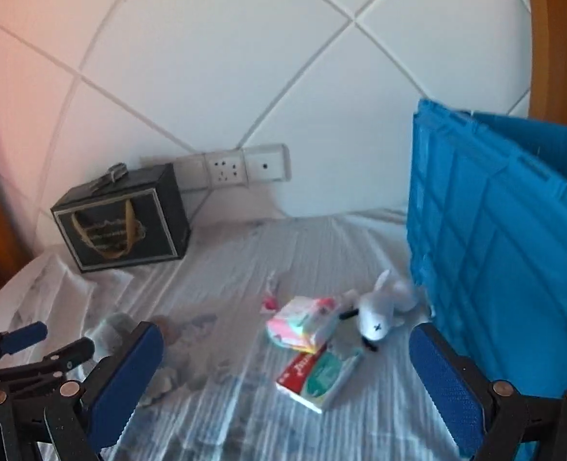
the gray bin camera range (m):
not found
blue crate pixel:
column 535, row 275
